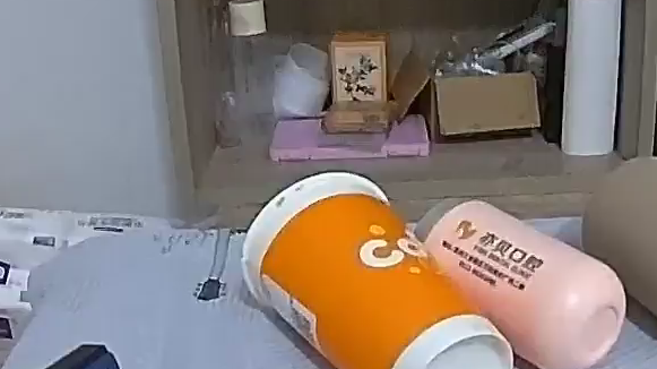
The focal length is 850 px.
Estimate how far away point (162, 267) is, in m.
0.525
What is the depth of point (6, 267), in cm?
95.3
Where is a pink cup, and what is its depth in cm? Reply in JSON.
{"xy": [525, 283], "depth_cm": 39.7}
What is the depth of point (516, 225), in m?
0.432
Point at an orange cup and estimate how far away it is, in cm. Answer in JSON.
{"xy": [372, 311], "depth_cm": 36.8}
